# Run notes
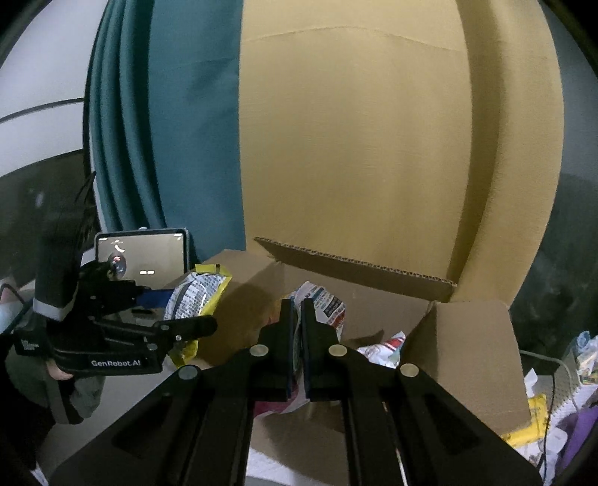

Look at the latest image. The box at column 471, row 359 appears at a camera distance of 17.3 centimeters.
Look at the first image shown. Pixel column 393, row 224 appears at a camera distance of 30.6 centimeters.
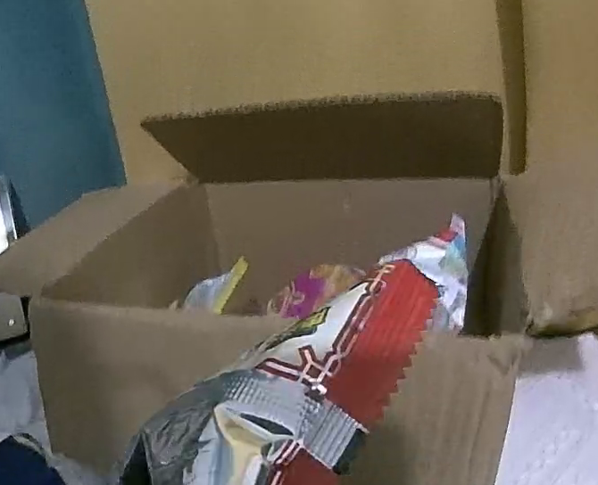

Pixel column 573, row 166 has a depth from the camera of 37.4 centimeters.
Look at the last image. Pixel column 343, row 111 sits 36.9 centimeters from the camera.
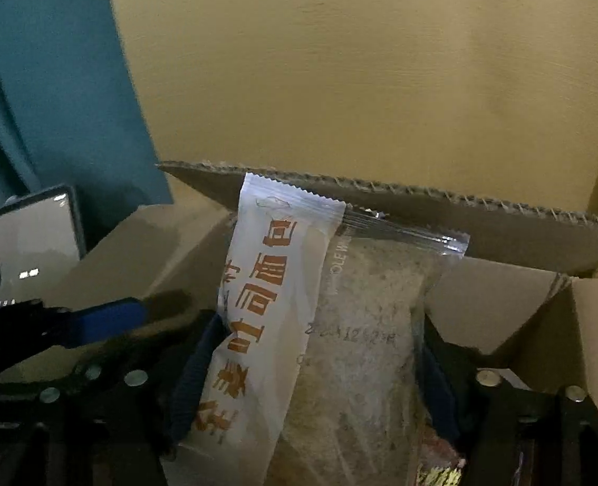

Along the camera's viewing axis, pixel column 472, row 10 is 11.9 centimeters out.
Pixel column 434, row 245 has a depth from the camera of 12.3 centimeters.
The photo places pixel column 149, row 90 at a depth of 20.4 centimeters.
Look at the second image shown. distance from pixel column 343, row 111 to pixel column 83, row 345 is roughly 22.6 centimeters
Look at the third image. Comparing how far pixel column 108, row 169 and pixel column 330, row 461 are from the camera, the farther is pixel column 108, row 169.
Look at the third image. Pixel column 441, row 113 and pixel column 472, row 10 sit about 6.5 centimeters from each other.
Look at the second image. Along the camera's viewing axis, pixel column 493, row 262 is 40.3 centimeters out.
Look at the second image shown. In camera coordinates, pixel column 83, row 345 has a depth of 28.6 centimeters.
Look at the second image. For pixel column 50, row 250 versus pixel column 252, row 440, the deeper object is pixel column 50, row 250.
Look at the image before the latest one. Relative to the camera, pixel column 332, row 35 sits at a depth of 41.7 centimeters.
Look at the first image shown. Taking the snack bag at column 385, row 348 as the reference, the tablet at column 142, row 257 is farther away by 15.9 centimeters.
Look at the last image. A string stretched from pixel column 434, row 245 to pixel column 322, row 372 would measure 6.8 centimeters.
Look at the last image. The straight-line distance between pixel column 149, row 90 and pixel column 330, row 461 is 24.7 centimeters.
